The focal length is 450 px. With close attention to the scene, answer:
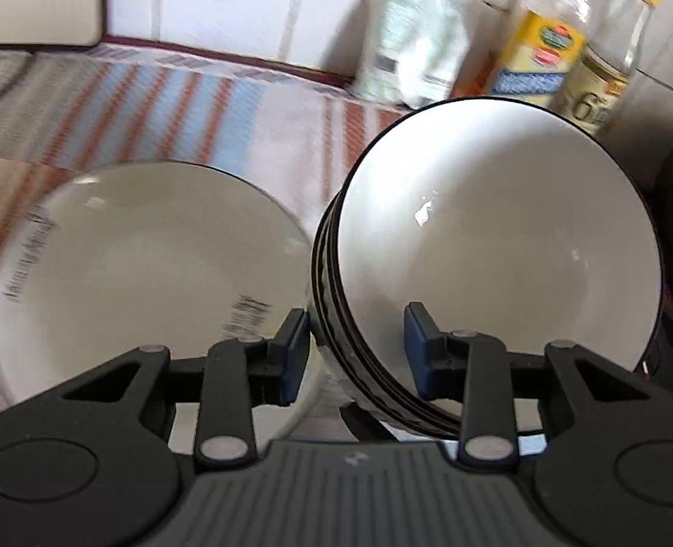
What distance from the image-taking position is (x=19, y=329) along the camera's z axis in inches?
8.07

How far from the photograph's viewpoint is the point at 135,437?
64 mm

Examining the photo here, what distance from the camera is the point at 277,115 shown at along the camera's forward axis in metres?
0.404

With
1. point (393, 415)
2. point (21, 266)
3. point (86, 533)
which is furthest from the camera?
point (21, 266)

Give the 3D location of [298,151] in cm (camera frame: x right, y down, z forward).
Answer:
(-3.4, -10.6, 38.4)

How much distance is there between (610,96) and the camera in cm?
40.1

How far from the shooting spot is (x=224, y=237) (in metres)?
0.286

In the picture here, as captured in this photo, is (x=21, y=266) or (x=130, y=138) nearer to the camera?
(x=21, y=266)

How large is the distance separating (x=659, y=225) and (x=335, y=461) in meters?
0.565

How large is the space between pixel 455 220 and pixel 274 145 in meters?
0.253

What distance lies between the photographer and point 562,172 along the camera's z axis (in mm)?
152

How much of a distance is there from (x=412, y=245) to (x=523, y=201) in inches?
1.84

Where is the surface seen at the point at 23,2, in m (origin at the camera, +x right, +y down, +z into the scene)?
(-0.335, -0.266, 0.323)

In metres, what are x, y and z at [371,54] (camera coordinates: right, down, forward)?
(0.034, -0.218, 0.413)

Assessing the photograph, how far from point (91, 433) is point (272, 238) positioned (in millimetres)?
226

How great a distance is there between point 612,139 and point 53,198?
660 millimetres

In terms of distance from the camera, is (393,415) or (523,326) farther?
(523,326)

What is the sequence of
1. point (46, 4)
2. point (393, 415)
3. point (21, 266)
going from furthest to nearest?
1. point (46, 4)
2. point (21, 266)
3. point (393, 415)

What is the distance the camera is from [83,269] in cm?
25.2

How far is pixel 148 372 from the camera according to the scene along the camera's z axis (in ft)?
0.277

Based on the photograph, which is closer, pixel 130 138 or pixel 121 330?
pixel 121 330

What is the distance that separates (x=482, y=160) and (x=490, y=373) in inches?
3.96

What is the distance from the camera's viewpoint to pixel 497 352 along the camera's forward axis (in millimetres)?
90
